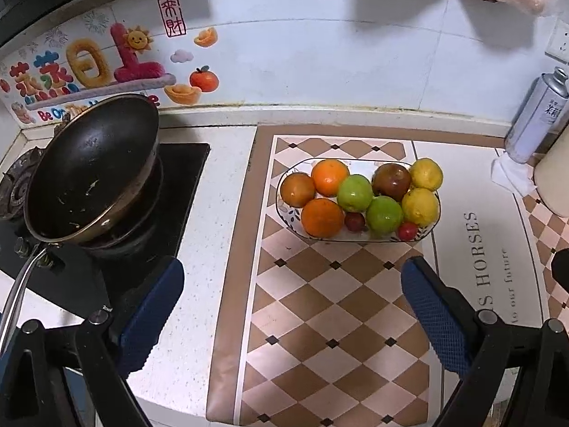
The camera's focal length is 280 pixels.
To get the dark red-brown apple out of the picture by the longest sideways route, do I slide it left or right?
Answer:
left
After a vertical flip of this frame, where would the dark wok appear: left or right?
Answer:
left
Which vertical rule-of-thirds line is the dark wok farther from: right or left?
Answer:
right
